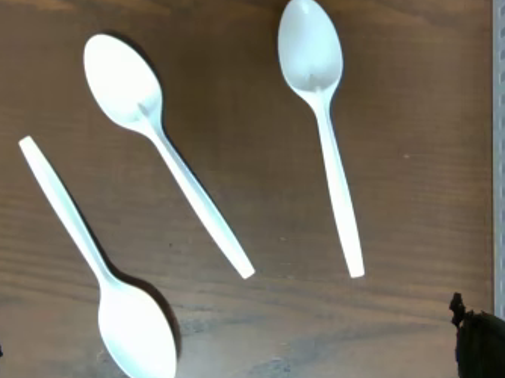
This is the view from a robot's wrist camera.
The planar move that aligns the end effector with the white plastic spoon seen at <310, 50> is 53 millimetres to the right and 5 millimetres up.
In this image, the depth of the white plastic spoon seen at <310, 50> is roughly 294 millimetres.
